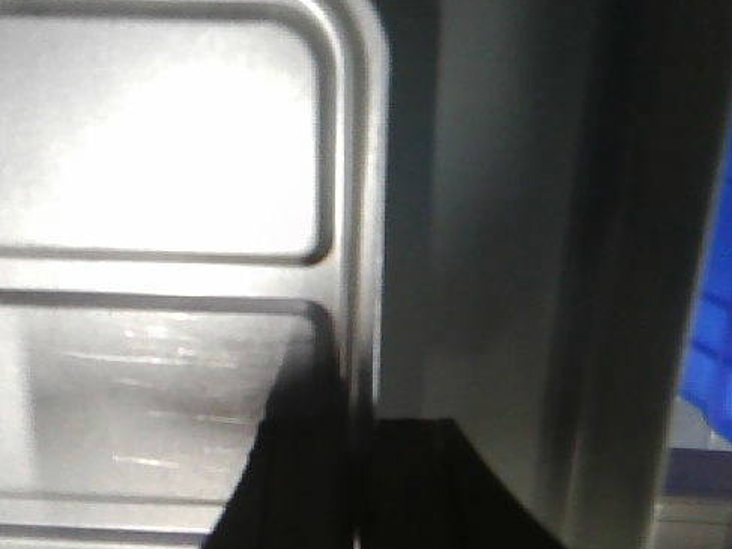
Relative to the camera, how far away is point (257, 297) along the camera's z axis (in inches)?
4.95

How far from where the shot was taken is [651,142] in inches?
4.59

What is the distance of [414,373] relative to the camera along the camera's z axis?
0.138m

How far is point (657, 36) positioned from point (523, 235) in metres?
0.036

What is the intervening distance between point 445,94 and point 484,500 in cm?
6.2

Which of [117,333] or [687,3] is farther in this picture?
[117,333]

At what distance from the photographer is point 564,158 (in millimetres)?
123

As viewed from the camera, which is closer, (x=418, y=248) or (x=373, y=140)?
(x=373, y=140)

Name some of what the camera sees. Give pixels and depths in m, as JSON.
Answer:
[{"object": "tray", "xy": [95, 160], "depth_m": 0.114}]

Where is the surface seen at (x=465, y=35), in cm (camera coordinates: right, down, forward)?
(1.5, -3.7, 11.4)

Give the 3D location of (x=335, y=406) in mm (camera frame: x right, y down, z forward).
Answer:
(-5, 22, 121)

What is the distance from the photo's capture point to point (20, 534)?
14.0 centimetres

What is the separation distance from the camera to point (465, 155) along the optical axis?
0.122 metres

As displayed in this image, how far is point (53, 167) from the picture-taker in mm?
115

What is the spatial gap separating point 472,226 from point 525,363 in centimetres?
2.9

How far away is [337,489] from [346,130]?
2.01 inches

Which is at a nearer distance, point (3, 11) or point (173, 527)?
point (3, 11)

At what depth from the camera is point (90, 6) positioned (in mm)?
106
